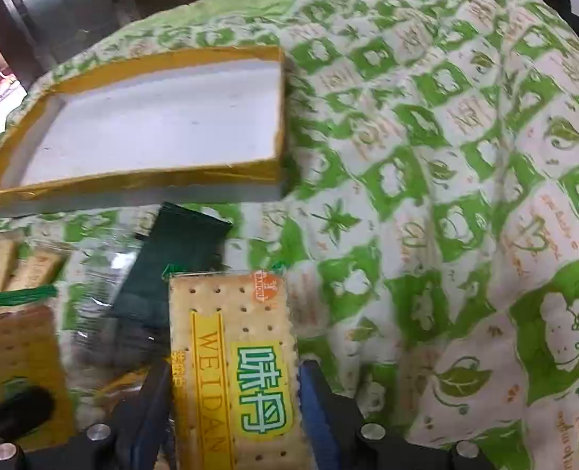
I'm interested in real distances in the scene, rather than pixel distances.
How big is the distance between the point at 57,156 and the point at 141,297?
22.9cm

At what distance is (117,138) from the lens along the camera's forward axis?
281 mm

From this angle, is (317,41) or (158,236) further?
(317,41)

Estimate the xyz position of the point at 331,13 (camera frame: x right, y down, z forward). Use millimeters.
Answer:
(75, -324, 396)

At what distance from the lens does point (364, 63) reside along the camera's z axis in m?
0.295

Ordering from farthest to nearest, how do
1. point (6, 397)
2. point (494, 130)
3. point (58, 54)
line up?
point (58, 54) > point (494, 130) > point (6, 397)

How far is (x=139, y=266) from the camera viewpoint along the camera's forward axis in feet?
0.596

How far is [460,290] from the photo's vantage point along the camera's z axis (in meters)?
0.163

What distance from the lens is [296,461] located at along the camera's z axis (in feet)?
0.304

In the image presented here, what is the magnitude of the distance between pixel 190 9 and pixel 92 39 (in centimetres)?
74.6

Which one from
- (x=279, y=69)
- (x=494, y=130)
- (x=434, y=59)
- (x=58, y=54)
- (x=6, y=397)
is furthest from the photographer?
(x=58, y=54)

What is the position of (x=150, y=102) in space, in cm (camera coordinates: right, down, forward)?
(-14.0, -14.6, 30.7)

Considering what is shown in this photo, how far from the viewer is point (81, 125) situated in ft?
0.987

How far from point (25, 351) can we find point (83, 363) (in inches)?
2.29

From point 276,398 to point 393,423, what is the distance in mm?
76

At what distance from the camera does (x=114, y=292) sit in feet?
0.581

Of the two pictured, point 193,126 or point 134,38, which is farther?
point 134,38

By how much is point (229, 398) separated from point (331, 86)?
0.979 ft

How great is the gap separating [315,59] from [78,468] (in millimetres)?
361

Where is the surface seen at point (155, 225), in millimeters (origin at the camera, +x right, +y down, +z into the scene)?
(-89, -8, 208)

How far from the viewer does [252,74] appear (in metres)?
0.317

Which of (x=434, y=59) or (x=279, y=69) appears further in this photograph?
(x=279, y=69)

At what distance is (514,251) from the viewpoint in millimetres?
104
